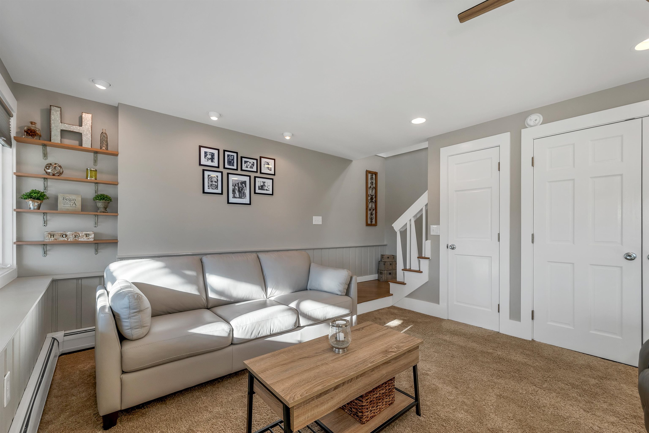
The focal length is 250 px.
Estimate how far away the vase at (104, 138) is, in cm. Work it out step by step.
Endpoints: (104, 129), (103, 149)
Real size ≈ 20.0 cm
Apparent size = √((104 - 103)² + (149 - 129)²) = 20 px
Distance from the camera = focal length · real size / apparent size = 250 · 20.0 / 20 = 250.0 cm
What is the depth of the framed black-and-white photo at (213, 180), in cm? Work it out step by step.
Endpoints: (212, 170), (212, 194)
Real size ≈ 28.9 cm
Apparent size = 194 - 170 = 24 px
Distance from the camera = focal length · real size / apparent size = 250 · 28.9 / 24 = 301.0 cm
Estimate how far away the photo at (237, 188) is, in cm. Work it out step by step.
Endpoints: (238, 174), (238, 204)
Real size ≈ 38.6 cm
Apparent size = 204 - 174 = 30 px
Distance from the camera = focal length · real size / apparent size = 250 · 38.6 / 30 = 321.7 cm
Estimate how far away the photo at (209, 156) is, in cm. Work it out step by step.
Endpoints: (209, 147), (209, 166)
Real size ≈ 23.8 cm
Apparent size = 166 - 147 = 19 px
Distance from the camera = focal length · real size / apparent size = 250 · 23.8 / 19 = 313.2 cm
